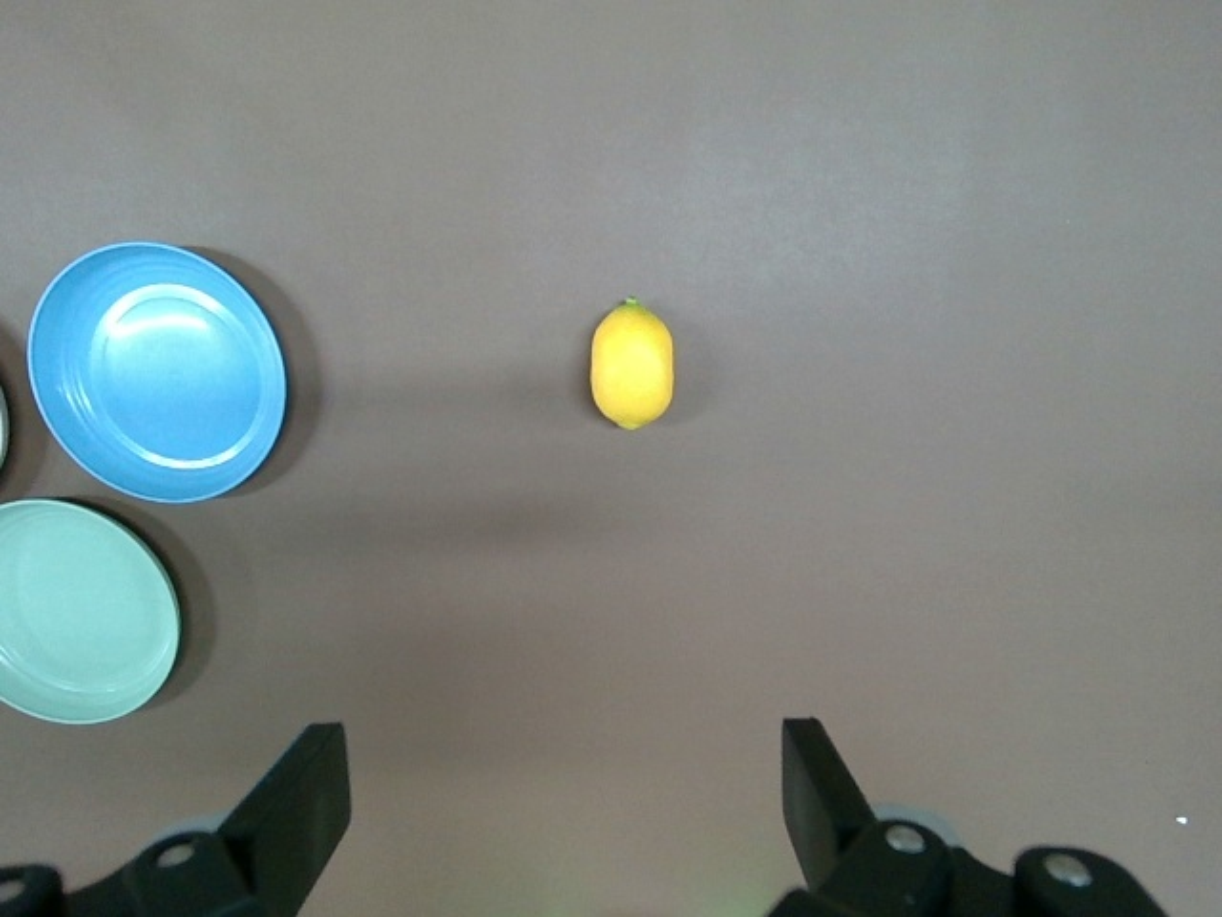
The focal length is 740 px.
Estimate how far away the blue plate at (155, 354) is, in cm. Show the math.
True span ≈ 19.5 cm
Edges: (157, 243), (157, 499)
Apparent span = 499 - 243 = 256 px
Depth = focal length · true span / apparent span = 740 · 19.5 / 256 = 56.4 cm
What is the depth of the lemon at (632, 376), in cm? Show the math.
True span ≈ 9.1 cm
Edges: (632, 298), (632, 428)
Apparent span = 428 - 298 = 130 px
Depth = focal length · true span / apparent span = 740 · 9.1 / 130 = 51.8 cm
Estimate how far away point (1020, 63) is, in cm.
50.6
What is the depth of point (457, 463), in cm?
58.3
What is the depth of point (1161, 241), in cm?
52.6
